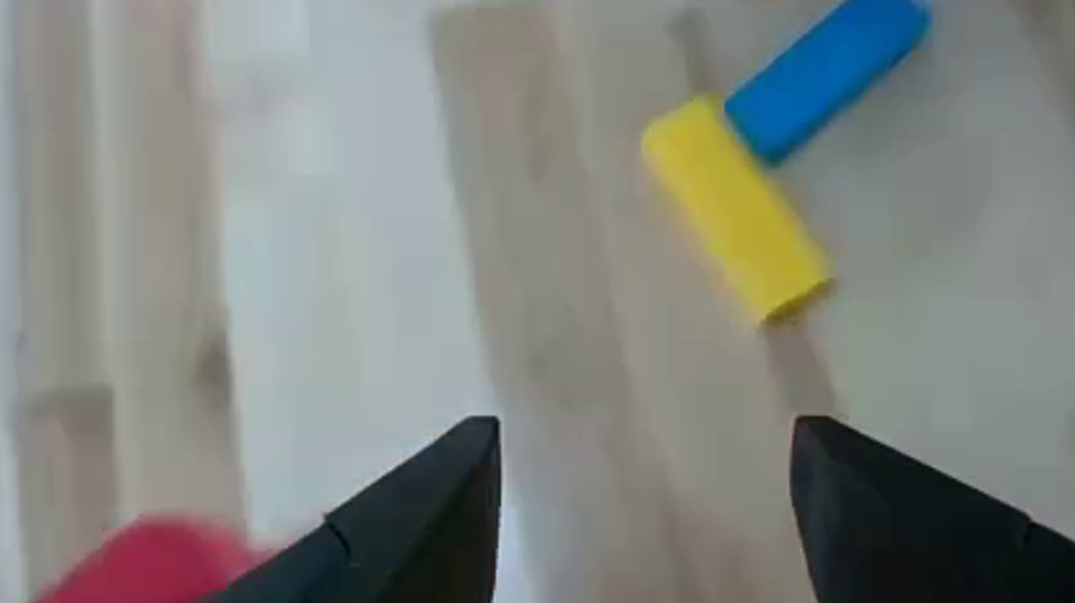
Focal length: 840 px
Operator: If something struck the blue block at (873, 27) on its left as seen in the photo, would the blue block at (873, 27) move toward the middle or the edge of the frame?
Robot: the edge
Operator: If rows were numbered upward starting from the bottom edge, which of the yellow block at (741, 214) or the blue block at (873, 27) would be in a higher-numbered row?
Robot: the blue block
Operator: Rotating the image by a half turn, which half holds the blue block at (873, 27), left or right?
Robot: left
